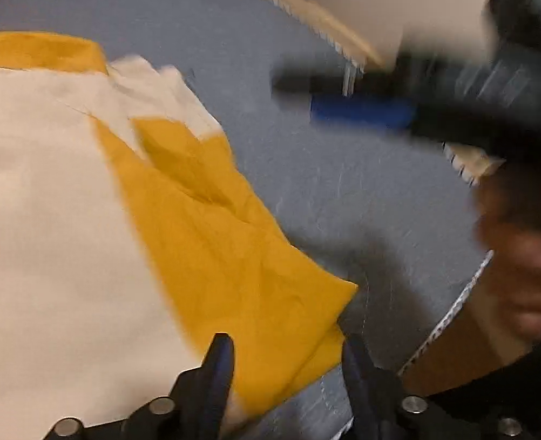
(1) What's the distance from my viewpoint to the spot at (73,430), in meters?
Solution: 0.062 m.
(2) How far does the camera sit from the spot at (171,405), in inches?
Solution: 2.9 in.
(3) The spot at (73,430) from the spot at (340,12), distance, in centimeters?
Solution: 128.9 cm.
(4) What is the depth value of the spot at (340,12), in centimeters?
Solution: 102.2 cm.
